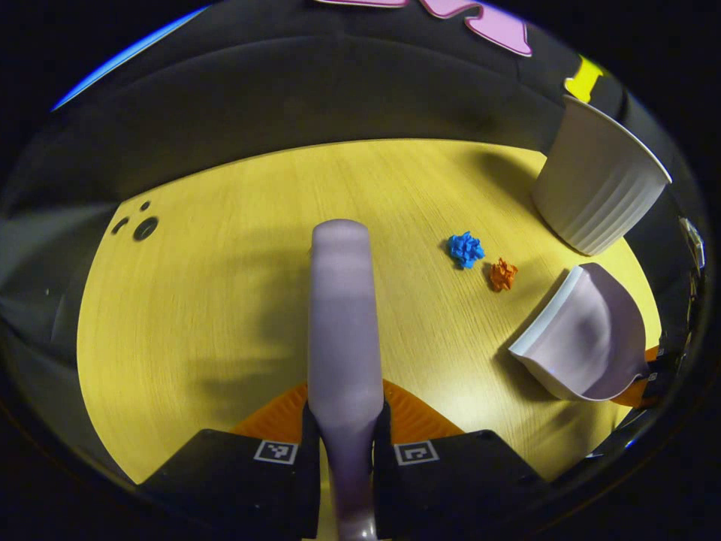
- real distance the surface at x=179, y=412 to the surface at x=420, y=256 (cm): 30.8
- distance from camera to the surface at x=420, y=256 (cm): 25.0
- farther from viewpoint the surface at x=532, y=187 vs the surface at x=179, y=412: surface at x=532, y=187
- range to the surface at x=400, y=364 (cm): 18.8
- closer to viewer the surface at x=424, y=373 vs the surface at x=489, y=117: surface at x=424, y=373
- the surface at x=227, y=367 distance from lens (cm): 17.3
- spatial distance the surface at x=532, y=187 to the surface at x=400, y=364 (cm): 43.9
